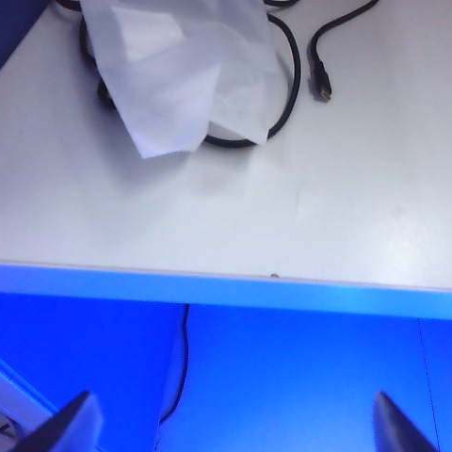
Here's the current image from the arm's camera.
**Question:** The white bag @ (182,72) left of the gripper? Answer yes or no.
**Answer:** yes

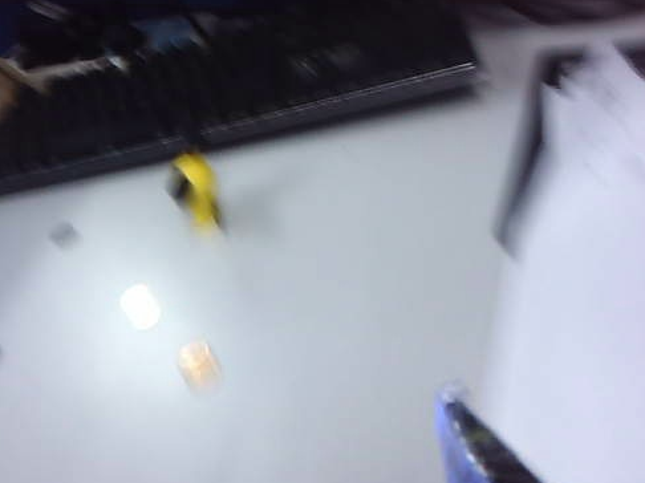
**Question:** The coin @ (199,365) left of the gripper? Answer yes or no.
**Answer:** yes

